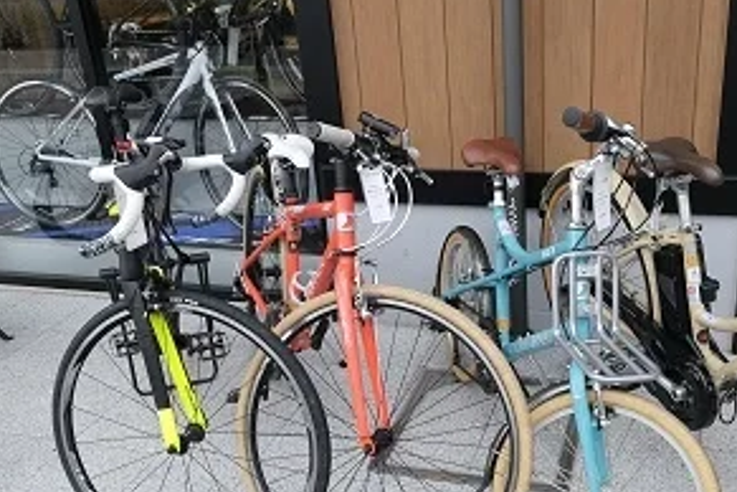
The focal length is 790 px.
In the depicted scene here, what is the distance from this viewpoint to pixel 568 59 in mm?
3013

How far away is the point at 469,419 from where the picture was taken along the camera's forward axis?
278cm

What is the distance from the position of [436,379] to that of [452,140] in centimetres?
101

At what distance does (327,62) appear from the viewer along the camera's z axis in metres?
3.37

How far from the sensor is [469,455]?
2599 millimetres

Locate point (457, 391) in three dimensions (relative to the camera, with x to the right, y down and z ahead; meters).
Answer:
(0.34, 0.55, 2.90)

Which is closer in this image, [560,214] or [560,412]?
[560,412]

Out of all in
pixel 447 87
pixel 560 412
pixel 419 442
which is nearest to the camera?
pixel 560 412

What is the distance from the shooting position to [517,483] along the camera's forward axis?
1.93 meters

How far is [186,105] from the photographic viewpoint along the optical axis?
13.8ft

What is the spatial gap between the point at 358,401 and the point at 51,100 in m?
3.25

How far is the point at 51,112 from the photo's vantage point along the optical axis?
15.3 ft

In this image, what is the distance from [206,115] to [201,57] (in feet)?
0.96

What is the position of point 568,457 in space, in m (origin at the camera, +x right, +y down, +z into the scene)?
(0.57, 0.60, 2.15)

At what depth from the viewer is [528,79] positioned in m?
3.11

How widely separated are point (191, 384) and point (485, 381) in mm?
837

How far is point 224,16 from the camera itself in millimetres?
4322

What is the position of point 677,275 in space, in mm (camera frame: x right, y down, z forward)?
(896, 85, 2177)

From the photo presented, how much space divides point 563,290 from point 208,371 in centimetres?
147

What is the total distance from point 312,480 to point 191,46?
279 cm

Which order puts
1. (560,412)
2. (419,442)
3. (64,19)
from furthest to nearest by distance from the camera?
(64,19)
(419,442)
(560,412)

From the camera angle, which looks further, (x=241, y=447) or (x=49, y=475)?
(x=49, y=475)

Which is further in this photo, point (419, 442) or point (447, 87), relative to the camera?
point (447, 87)
